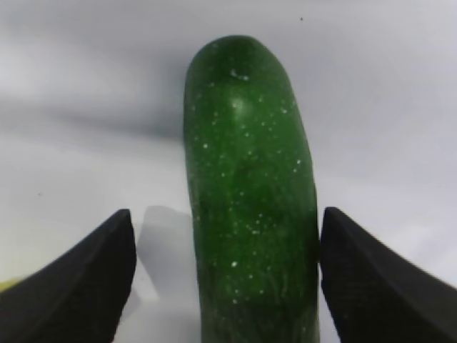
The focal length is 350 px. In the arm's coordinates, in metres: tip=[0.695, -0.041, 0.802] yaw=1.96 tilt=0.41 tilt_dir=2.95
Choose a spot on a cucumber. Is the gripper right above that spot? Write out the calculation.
Cucumber: at (246, 164)
Where the gripper would land: (226, 231)
Error right in the picture: about -0.001 m
Error up in the picture: about 0.025 m
Picture right, in the arm's axes = (cos(yaw), sin(yaw)) = (cos(1.96), sin(1.96)) = (-0.379, 0.925)
Picture up, in the arm's axes = (-sin(yaw), cos(yaw)) = (-0.925, -0.379)
Move = error right * picture right + error up * picture up = -0.001 * (-0.379, 0.925) + 0.025 * (-0.925, -0.379) = (-0.023, -0.010) m
New position = tip + move = (0.695, -0.041) + (-0.023, -0.010) = (0.672, -0.051) m
Length of the move = sqrt((-0.023)^2 + (-0.010)^2) = 0.025 m
Lined up (within 0.02 m)? 0.025 >= 0.02, so no
